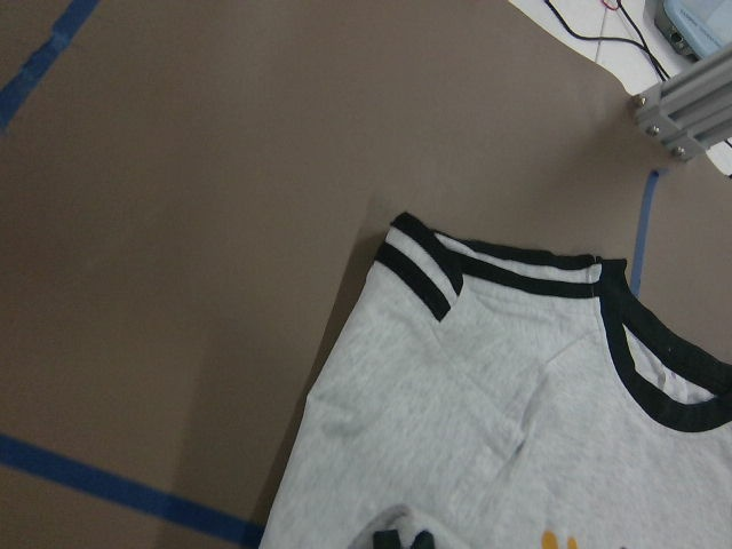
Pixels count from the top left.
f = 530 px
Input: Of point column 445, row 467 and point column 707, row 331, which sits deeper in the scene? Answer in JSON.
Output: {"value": "point column 707, row 331"}
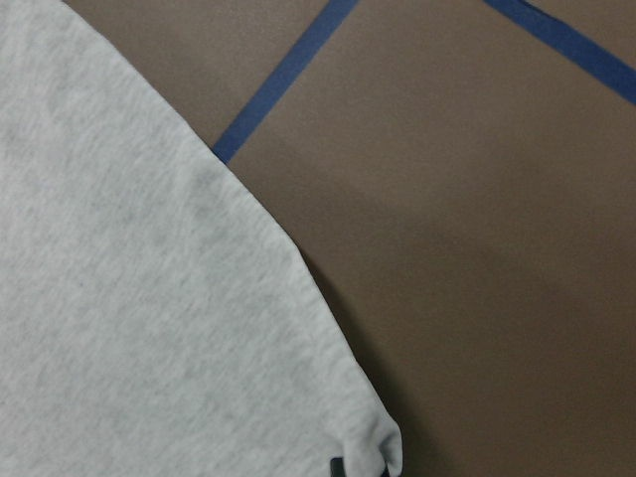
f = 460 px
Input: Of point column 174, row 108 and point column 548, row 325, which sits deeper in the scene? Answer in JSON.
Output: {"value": "point column 174, row 108"}
